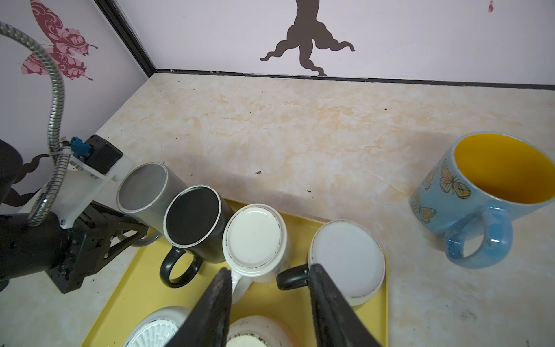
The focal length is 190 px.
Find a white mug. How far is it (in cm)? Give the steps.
Pixel: (255, 241)
Edges: (224, 257), (290, 245)
Span in the image = √((290 - 224)² + (257 - 245)²) = 67 px
True span ≈ 7.8 cm
Distance = focal length × true span / span in the image = 190 × 7.8 / 67 = 22.1 cm
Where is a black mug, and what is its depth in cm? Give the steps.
Pixel: (197, 216)
Edges: (163, 232), (222, 242)
Span in the image = √((222 - 163)² + (242 - 232)²) = 60 px
True span ≈ 7.3 cm
Distance = focal length × true span / span in the image = 190 × 7.3 / 60 = 23.1 cm
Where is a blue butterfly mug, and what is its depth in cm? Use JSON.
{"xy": [490, 182], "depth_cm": 24.8}
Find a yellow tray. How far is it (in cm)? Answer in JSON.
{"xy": [141, 294], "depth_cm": 30.2}
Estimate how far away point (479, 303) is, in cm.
22.9
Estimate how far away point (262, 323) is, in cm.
18.8
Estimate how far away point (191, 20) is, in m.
0.564
